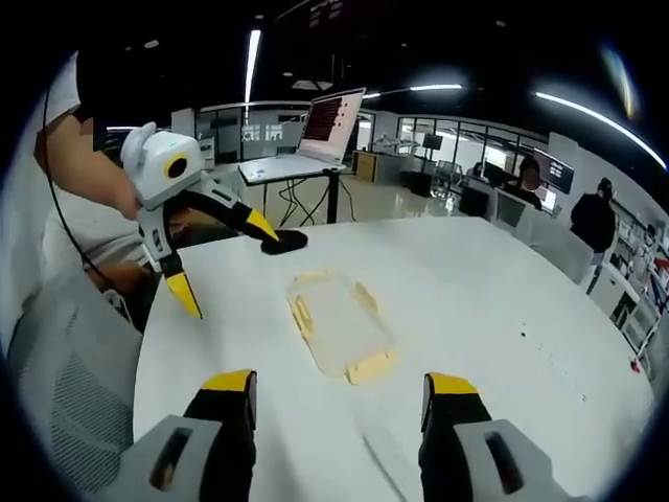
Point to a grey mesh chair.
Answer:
(63, 366)

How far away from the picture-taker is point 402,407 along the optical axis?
197 mm

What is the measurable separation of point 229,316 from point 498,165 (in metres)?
5.503

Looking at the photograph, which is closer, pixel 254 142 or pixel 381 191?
pixel 381 191

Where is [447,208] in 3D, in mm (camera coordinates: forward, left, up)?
(3798, -2183, 1164)

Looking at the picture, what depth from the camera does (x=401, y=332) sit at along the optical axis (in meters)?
0.291

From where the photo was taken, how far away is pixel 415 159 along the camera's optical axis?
4410 mm

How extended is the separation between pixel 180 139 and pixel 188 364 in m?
0.253

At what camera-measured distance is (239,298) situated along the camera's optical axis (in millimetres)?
323

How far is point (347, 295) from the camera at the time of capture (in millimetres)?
348

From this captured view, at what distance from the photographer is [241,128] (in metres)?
4.259

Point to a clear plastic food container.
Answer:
(340,322)

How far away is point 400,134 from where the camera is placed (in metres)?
5.069

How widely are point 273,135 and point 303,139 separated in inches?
192.38

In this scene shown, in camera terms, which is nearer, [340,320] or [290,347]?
[290,347]

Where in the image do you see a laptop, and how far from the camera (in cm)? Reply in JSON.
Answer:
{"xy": [329, 126], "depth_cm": 56.9}

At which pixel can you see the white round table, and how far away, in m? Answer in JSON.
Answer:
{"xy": [502, 314], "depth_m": 0.323}

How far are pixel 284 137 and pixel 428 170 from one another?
3.439 metres

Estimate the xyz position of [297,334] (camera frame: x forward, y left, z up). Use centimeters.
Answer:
(27.7, 5.0, -8.6)

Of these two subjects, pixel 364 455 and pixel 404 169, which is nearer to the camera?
pixel 364 455

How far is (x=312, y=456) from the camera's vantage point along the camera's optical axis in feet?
0.487
